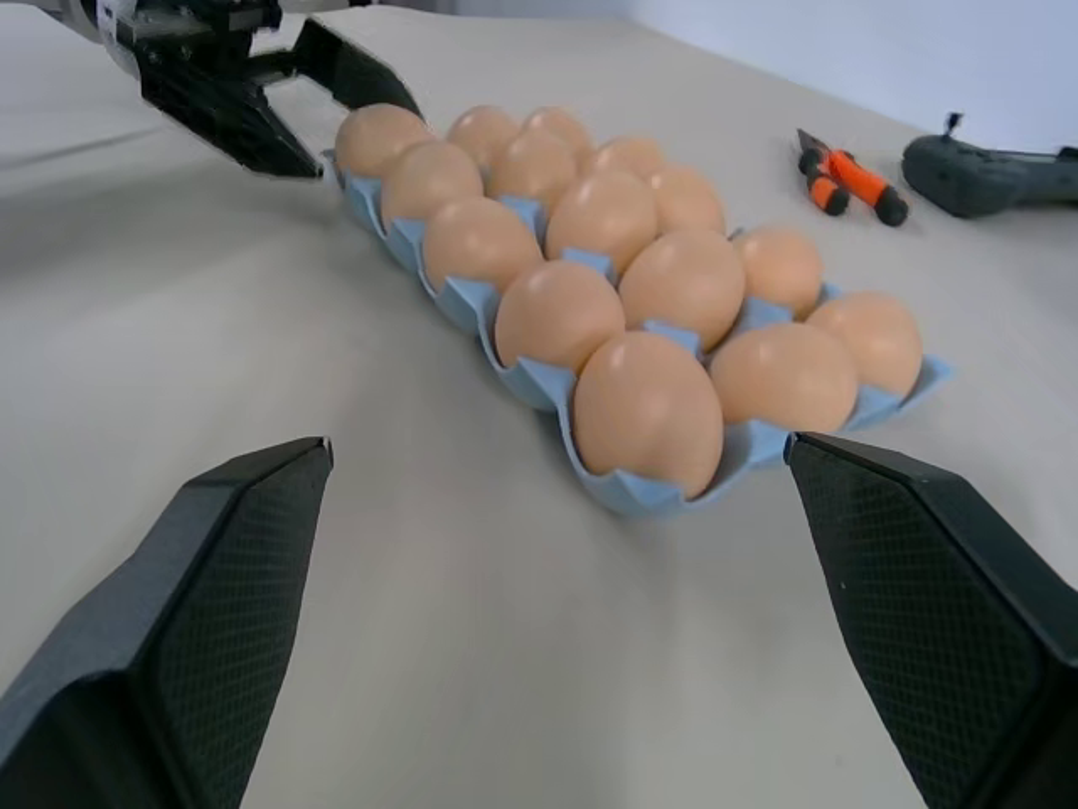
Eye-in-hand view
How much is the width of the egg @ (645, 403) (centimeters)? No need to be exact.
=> 4 centimeters.
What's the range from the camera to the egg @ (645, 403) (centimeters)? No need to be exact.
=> 18 centimeters.
